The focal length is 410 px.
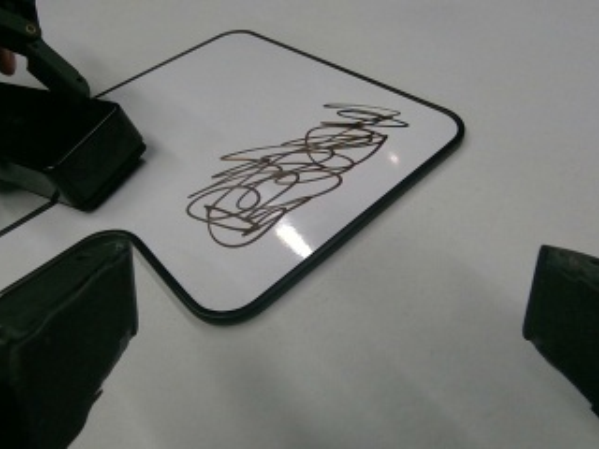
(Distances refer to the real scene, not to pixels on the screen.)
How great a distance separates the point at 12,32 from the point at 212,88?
10.9cm

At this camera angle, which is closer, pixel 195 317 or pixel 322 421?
pixel 322 421

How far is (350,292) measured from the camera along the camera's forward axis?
0.513 ft

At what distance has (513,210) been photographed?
17.3 cm

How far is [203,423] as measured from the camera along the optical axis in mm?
131

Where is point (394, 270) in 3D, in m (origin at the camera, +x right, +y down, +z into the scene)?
(0.037, 0.018, 0.161)

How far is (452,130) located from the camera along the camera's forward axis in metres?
0.206

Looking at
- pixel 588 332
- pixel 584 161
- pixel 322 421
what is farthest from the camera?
pixel 584 161

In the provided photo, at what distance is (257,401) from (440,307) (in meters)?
0.072

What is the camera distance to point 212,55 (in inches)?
11.43

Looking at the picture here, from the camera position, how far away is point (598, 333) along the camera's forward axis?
0.073m

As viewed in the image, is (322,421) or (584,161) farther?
(584,161)

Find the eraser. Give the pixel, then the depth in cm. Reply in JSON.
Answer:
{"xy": [42, 131], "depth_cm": 19.1}

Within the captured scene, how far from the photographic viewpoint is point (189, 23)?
341 mm

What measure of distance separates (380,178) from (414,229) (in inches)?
1.18

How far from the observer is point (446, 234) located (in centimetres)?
16.9

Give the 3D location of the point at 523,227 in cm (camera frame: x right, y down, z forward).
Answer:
(9.1, 0.1, 16.7)

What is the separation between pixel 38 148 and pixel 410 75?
20.7 cm
